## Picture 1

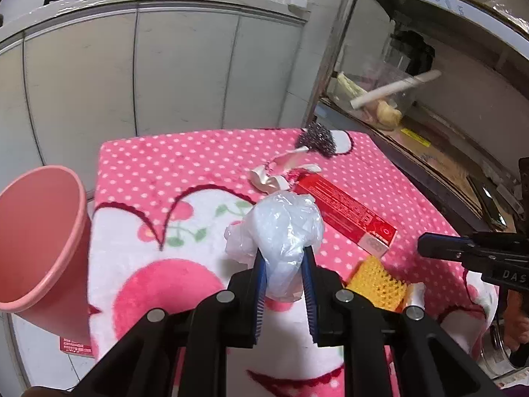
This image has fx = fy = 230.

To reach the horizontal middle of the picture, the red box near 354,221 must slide left.
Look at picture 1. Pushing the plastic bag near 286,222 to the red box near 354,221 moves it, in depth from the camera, farther
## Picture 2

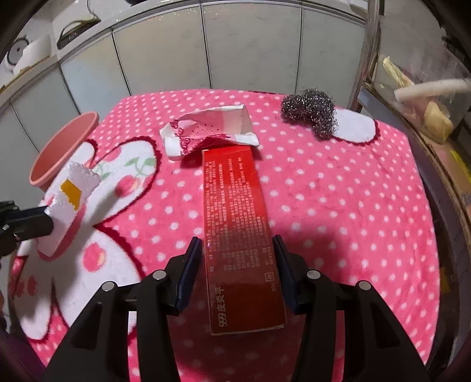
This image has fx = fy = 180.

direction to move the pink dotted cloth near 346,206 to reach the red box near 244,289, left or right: left
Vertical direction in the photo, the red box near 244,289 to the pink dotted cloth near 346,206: up.
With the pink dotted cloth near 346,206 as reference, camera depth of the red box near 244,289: closer.
